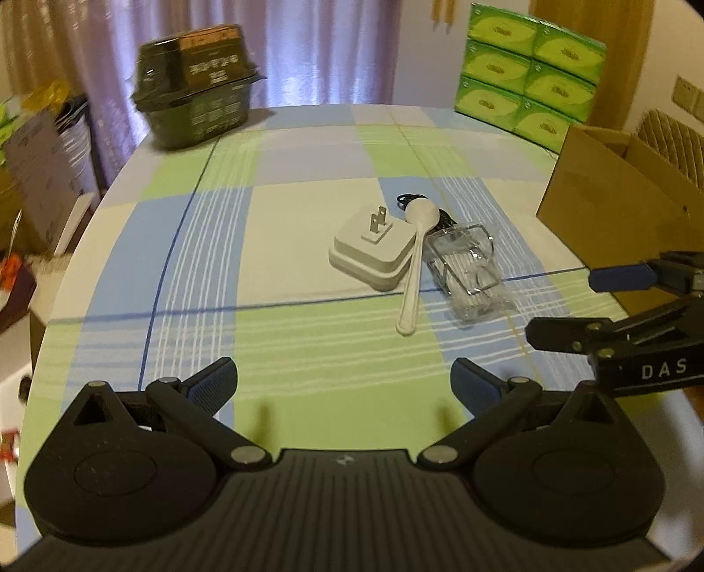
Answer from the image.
- the woven checked tablecloth @ (x=281, y=211) distance from lens (mm): 326
- camera-to-smooth plastic spoon distance (mm): 265
- matt white plastic plug adapter pixel: (x=374, y=254)
